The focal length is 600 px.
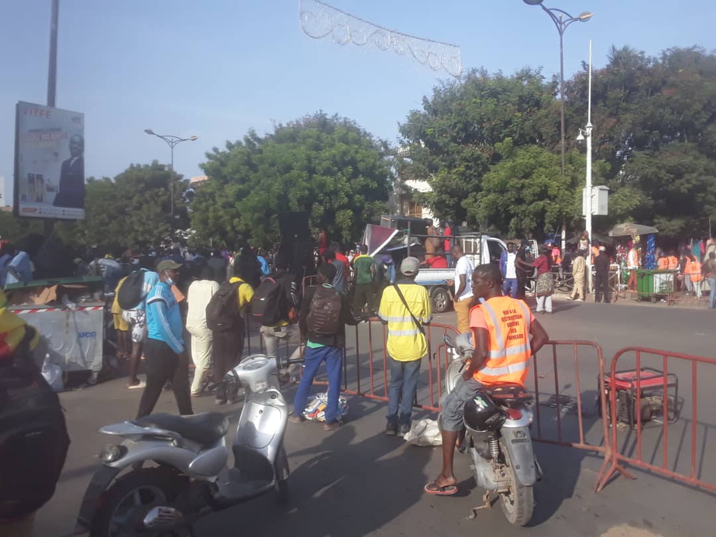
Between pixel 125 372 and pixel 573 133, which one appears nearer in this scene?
pixel 125 372

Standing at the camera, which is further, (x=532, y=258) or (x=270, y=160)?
(x=270, y=160)

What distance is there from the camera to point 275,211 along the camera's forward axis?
24.5m

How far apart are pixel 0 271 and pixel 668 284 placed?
17309 millimetres

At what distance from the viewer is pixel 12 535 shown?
265 centimetres

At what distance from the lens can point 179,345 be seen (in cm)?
570

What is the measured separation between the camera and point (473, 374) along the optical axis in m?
4.31

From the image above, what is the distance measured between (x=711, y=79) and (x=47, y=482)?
32.4 metres

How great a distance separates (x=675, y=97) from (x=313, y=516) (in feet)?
92.3

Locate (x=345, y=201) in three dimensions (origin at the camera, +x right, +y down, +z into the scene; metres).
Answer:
(-0.50, -2.74, 24.34)

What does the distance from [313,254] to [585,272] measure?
448 inches

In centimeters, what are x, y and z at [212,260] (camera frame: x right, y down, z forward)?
(-236, -13, 970)

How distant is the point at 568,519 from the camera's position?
167 inches

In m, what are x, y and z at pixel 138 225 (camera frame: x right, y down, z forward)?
(-11.98, -2.33, 32.62)

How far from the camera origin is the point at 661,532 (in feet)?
13.2

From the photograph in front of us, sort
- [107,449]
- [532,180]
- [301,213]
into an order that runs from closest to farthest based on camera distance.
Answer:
[107,449] < [301,213] < [532,180]

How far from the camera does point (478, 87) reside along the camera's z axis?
28.4m

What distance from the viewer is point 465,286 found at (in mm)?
10133

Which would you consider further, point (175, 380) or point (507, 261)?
point (507, 261)

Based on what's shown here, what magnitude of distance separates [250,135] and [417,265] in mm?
26132

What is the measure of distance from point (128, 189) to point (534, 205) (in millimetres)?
22794

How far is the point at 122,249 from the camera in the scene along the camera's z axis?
30.7 m

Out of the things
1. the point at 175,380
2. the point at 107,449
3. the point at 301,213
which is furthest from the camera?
the point at 301,213
